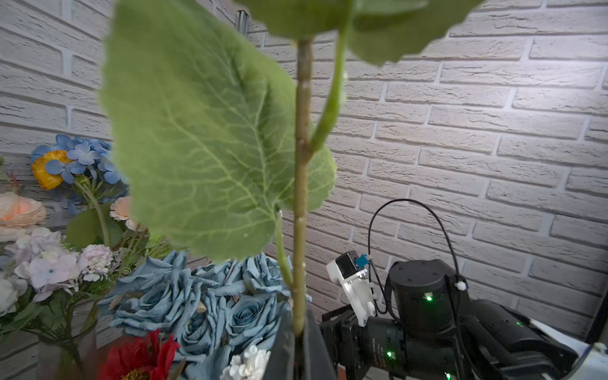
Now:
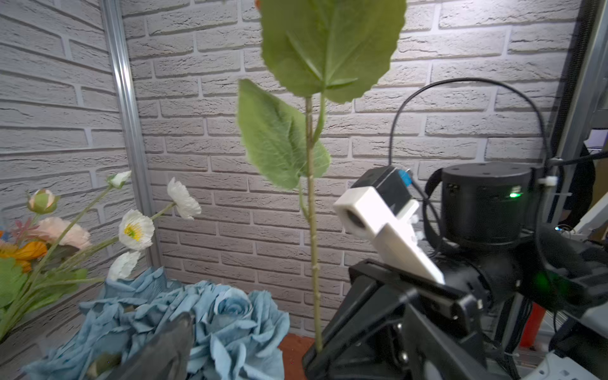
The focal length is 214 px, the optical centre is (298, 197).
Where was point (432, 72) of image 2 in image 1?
[500, 143]
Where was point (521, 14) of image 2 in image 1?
[602, 106]
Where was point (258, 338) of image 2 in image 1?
moved
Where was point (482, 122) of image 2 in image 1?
[550, 197]
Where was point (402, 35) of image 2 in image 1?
[473, 108]
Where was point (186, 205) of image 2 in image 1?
hidden
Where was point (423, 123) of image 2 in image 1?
[484, 187]
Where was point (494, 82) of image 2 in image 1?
[567, 163]
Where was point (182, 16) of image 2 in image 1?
[288, 68]
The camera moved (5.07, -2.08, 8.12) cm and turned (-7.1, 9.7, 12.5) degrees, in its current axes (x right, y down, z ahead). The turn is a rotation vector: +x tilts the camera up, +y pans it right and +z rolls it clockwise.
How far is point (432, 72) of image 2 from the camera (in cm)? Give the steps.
Match in image 1: (500, 143)
Lens distortion: small, but non-square pixels can throw off triangulation
Depth ≈ 44.3 cm
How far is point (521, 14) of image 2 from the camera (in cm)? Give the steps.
Match in image 1: (602, 106)
Lens distortion: small, but non-square pixels can throw off triangulation
Depth ≈ 39.3 cm
